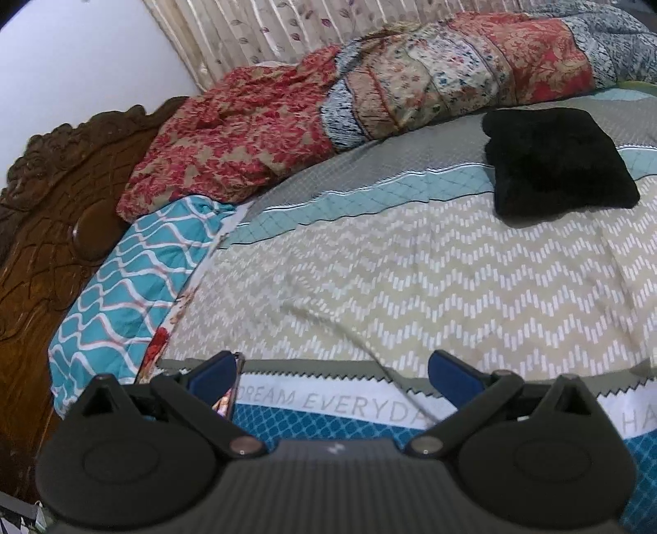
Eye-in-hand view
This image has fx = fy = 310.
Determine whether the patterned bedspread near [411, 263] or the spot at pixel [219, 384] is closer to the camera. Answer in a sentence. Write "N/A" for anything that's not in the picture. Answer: In the depth comparison of the patterned bedspread near [411, 263] and the spot at pixel [219, 384], the closer one is the spot at pixel [219, 384].
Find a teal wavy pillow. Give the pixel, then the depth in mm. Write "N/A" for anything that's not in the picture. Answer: [136, 288], 523mm
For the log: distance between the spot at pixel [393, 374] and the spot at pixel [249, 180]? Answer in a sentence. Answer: The actual distance between the spot at pixel [393, 374] and the spot at pixel [249, 180] is close to 628mm.
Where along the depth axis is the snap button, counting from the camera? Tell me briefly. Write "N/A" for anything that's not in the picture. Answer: N/A
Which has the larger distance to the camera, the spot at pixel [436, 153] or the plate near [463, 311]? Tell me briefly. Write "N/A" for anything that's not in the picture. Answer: N/A
